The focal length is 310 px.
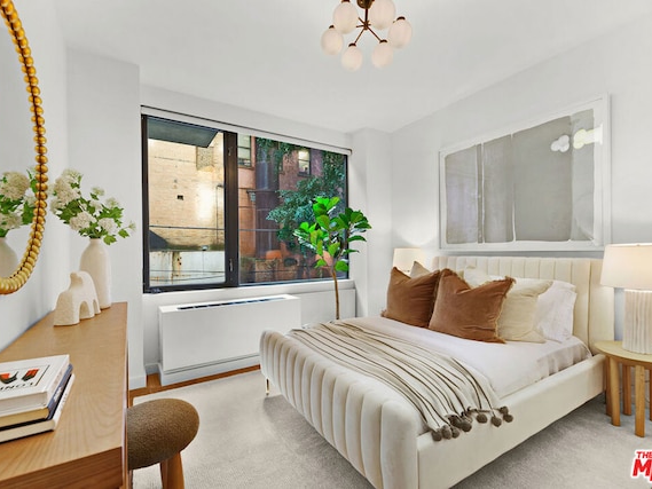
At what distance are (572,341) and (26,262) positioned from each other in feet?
10.1

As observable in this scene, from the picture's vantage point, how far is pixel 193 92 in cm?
311

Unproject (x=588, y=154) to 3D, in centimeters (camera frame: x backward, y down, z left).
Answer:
(-248, -70, -203)

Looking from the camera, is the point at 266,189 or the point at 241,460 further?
the point at 266,189

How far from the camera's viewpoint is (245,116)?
3523 mm

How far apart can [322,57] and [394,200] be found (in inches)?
84.4

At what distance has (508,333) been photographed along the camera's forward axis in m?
2.20

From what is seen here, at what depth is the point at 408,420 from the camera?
1.23 metres

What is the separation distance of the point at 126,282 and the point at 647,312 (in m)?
3.73

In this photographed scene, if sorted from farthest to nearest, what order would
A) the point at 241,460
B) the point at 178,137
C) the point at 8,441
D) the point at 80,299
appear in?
the point at 178,137 > the point at 241,460 > the point at 80,299 > the point at 8,441

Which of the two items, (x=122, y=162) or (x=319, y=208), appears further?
(x=319, y=208)

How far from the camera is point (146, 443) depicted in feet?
3.39

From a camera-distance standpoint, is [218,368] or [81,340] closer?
[81,340]

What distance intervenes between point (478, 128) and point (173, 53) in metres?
2.89

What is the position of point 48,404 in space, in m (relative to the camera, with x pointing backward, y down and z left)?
(-0.55, 0.29, 0.50)

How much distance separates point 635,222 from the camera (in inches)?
89.2

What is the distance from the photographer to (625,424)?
2.09m

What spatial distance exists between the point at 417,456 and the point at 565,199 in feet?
7.84

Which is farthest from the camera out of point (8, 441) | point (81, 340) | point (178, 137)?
point (178, 137)

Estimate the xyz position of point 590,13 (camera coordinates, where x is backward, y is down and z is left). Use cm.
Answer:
(-216, -156, -179)

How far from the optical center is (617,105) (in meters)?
2.34

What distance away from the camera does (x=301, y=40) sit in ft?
7.83

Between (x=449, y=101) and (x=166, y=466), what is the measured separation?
3.82 metres
